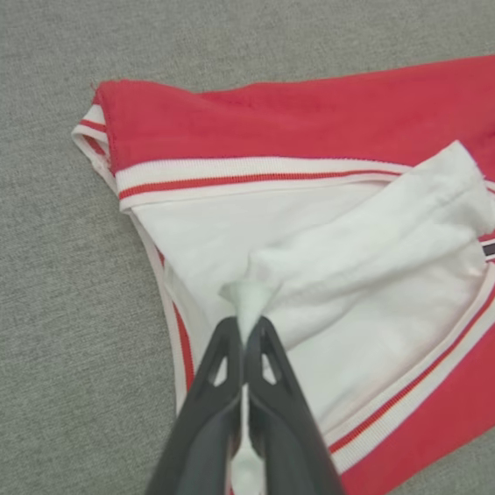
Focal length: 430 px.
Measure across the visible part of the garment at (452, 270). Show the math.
Physical size ≈ 18.2 cm
Endpoints: (429, 65), (472, 438)
Size in the image = √((472 - 429)² + (438 - 65)²) = 375 px
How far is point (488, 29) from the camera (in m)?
0.232
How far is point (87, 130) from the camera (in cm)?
18.4
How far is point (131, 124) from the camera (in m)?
0.174
